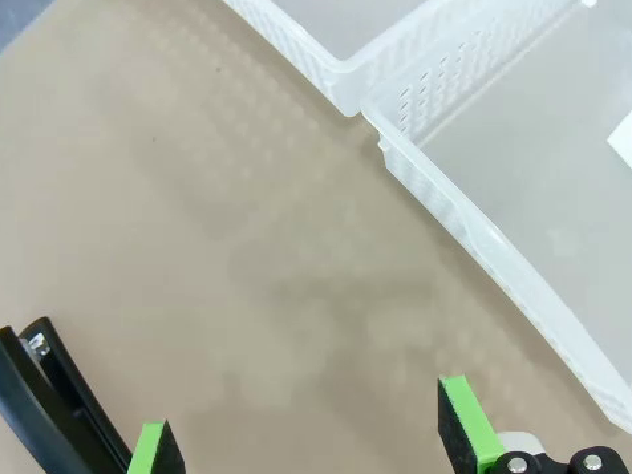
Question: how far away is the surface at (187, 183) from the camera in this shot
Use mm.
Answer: Estimated at 258 millimeters.

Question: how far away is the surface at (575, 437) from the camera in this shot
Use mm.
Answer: Estimated at 228 millimeters.

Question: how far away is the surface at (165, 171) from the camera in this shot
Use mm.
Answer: Estimated at 259 millimeters.

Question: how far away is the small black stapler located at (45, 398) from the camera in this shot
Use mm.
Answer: Estimated at 197 millimeters.

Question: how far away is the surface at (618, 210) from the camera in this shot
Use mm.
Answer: Estimated at 260 millimeters.

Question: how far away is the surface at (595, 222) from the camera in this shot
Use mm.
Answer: Estimated at 258 millimeters.

